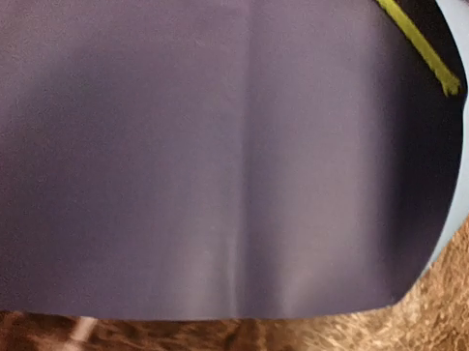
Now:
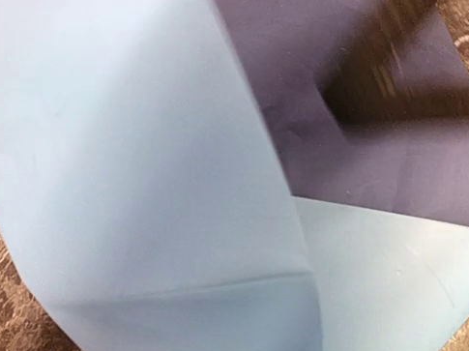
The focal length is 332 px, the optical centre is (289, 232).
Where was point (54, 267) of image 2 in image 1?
out of view
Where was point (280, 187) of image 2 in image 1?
out of view
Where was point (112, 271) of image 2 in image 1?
out of view
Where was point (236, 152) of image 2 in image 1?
out of view
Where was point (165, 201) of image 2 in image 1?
out of view
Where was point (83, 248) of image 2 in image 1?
out of view
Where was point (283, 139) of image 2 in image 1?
out of view
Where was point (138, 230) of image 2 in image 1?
out of view
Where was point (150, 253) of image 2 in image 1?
out of view
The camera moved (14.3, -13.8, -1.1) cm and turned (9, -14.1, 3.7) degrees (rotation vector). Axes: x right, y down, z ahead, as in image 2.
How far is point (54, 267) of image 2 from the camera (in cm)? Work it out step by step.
In image 1: out of view, so can't triangulate
Depth by eye: about 14.4 cm
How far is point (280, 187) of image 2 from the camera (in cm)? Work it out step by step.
In image 1: out of view, so can't triangulate
Depth by eye: about 16.2 cm
